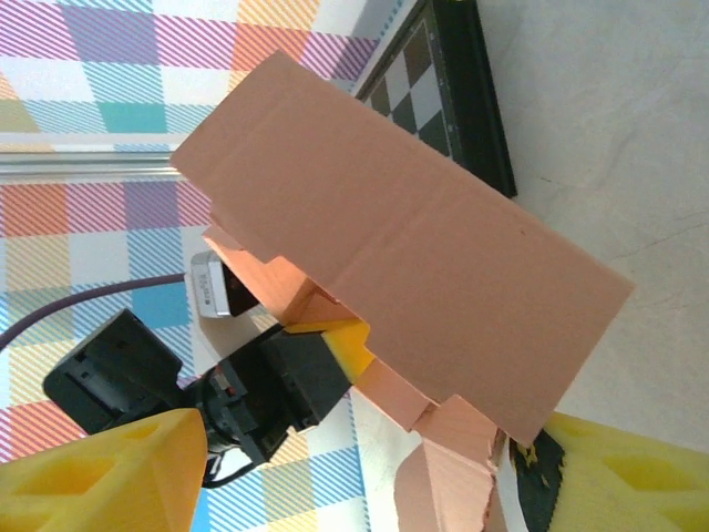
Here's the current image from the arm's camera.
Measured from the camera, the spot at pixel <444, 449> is 20.3 cm away.
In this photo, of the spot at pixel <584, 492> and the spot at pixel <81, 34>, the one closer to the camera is the spot at pixel <584, 492>.
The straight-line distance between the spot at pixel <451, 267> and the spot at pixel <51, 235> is 80.8 cm.
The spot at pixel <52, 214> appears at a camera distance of 71.2 cm.
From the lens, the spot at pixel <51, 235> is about 70.5 cm away.
